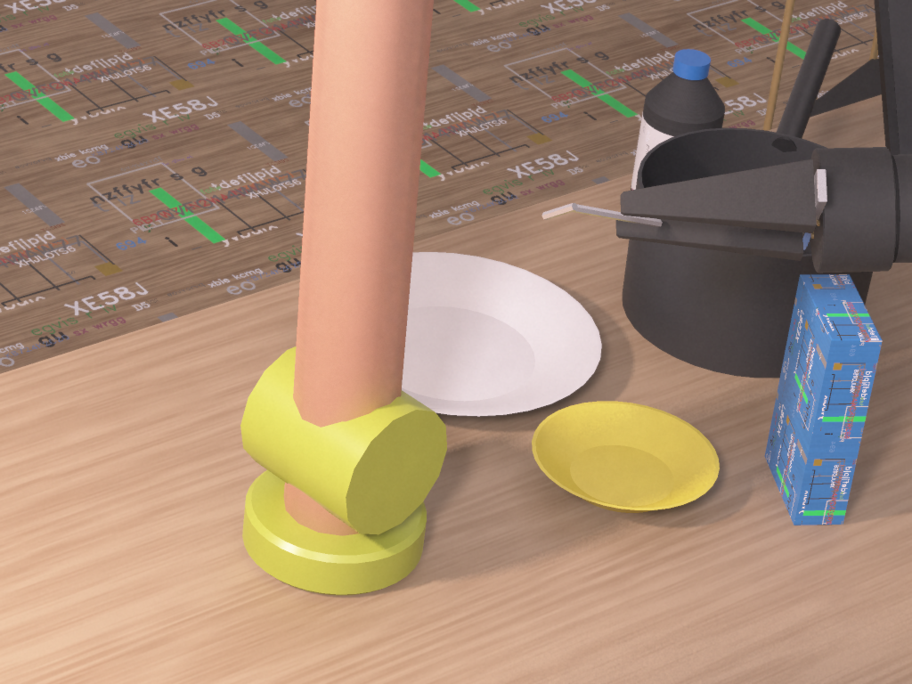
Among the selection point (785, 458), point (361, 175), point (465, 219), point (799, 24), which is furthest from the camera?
point (799, 24)

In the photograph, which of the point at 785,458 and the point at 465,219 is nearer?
the point at 785,458

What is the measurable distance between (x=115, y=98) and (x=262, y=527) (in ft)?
7.440

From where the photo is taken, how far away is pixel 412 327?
2.579 metres

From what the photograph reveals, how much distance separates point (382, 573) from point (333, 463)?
3.96 inches

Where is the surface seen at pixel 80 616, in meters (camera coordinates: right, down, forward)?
(-0.256, 0.188, 2.233)

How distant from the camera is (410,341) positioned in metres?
2.561

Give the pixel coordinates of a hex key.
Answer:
[600,213]

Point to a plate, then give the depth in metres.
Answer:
[492, 337], 2.578 metres

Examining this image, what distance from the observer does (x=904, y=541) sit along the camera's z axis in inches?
94.99

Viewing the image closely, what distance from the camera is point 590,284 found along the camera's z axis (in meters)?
2.670

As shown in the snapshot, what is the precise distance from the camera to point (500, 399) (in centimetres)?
250.2

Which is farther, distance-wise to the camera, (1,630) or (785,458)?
(785,458)

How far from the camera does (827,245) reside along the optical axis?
2.099 m

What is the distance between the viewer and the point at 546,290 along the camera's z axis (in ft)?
8.574

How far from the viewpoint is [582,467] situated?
8.010ft

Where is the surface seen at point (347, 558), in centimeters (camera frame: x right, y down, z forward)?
(-7.5, 15.0, 226.5)

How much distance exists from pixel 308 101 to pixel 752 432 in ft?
6.894

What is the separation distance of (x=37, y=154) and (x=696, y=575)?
7.052ft
